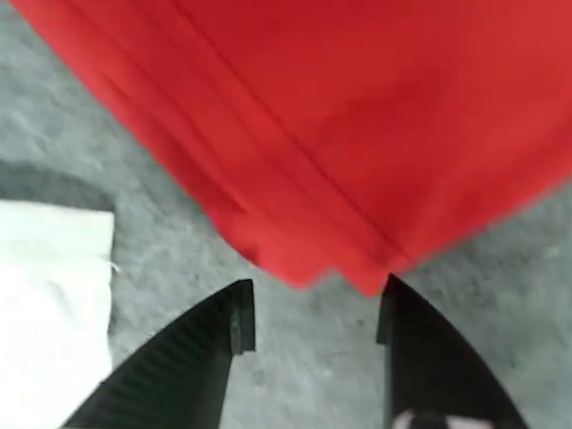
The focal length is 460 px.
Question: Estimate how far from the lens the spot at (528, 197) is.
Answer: Around 133 mm.

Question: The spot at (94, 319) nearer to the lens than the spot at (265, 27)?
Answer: No.

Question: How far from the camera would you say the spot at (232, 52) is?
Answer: Around 108 mm.

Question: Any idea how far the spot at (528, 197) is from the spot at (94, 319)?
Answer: Around 127 mm.

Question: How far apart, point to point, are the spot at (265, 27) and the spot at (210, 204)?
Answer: Around 49 mm.

